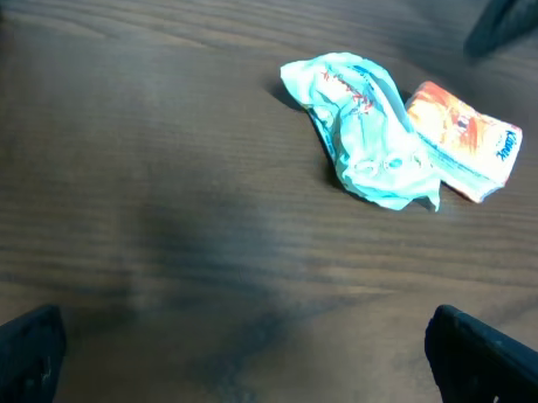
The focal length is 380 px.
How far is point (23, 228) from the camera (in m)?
0.184
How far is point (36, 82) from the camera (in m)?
0.228
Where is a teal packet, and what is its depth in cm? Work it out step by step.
Pixel: (340, 87)
Endpoints: (323, 55), (408, 202)
Span in the image = √((408 - 323)² + (202 - 55)²) = 170 px
Physical span ≈ 10.3 cm
Distance from the camera = focal length · physical span / span in the image = 380 · 10.3 / 170 = 23.0 cm
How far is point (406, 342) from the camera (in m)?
0.192
